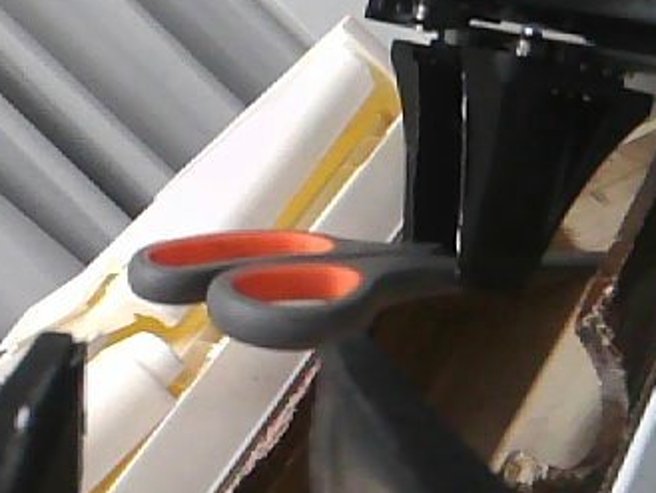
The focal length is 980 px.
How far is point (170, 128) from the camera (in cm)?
100.8
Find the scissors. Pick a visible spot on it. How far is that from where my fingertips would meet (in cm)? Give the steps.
Where the fingertips would meet: at (195, 401), depth ≈ 11.6 cm
Scissors: at (280, 290), depth ≈ 26.3 cm
Ahead = object depth − fingertip depth = 26.3 − 11.6 = 14.7 cm
Right of the fingertips ≈ 2.2 cm
Down from the fingertips ≈ 1.2 cm
Distance = √(ahead² + right² + down²) = √(14.7² + 2.2² + 1.2²) = 14.9 cm
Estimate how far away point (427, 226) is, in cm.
30.8
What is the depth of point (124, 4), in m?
1.00
